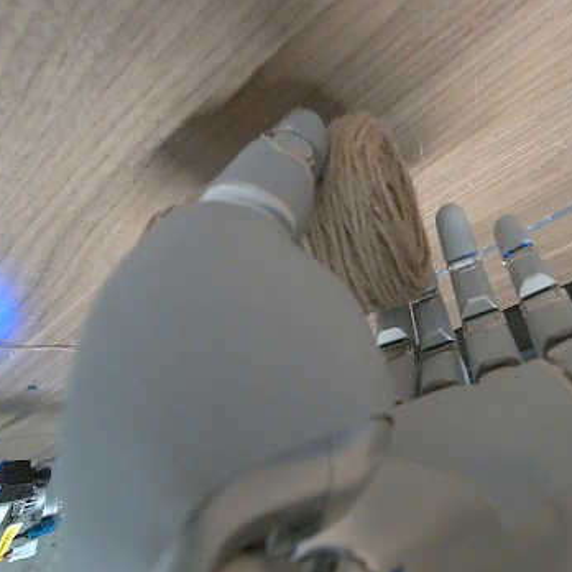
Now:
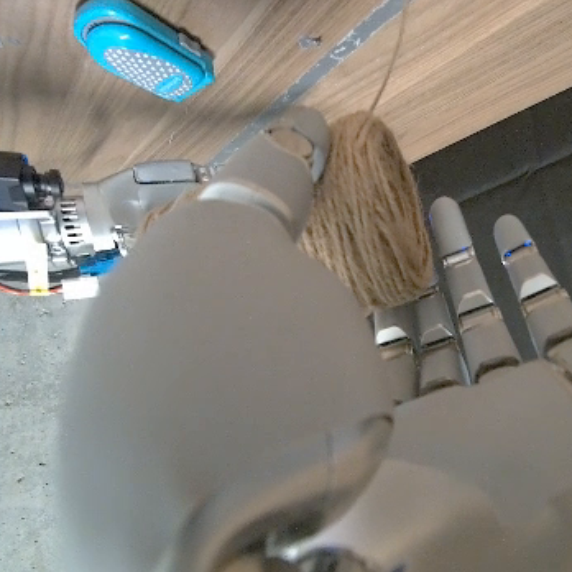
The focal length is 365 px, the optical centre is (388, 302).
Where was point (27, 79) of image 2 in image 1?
[48, 395]
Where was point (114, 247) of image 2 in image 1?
hidden
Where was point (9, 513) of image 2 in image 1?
out of view
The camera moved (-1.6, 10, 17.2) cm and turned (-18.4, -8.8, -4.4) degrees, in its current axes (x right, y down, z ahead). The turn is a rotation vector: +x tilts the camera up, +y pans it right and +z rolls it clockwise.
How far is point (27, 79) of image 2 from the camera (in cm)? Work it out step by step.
Same point in image 1: (48, 395)
Lens distortion: small, but non-square pixels can throw off triangulation
Depth by eye ≈ 31.8 cm
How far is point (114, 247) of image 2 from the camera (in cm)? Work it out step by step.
Same point in image 1: hidden, so can't triangulate
Depth by eye ≈ 27.9 cm
